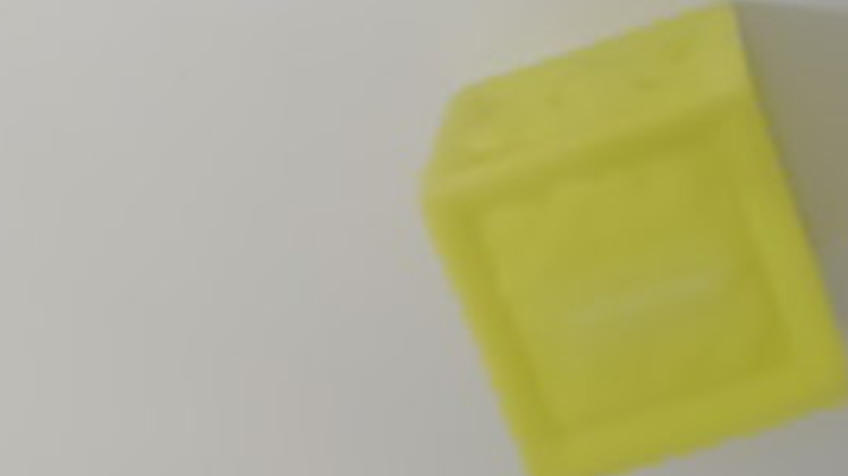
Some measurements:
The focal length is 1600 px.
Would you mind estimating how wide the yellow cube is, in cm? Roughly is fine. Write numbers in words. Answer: Five centimetres
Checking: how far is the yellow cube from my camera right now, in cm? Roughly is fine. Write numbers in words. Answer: Twenty-four centimetres
